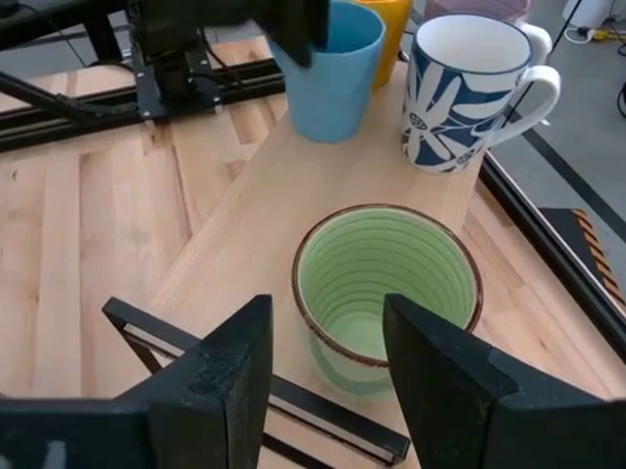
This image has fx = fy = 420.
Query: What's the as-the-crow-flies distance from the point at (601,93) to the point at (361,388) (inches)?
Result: My estimate is 101.4 in.
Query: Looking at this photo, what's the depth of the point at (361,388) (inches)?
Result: I'd estimate 9.1 in.
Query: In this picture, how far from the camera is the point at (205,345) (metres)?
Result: I'd estimate 0.074 m.
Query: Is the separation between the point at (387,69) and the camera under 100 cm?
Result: yep
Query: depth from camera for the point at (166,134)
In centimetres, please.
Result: Its depth is about 63.3 cm.
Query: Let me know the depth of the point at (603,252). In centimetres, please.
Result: 161.5 cm from the camera.
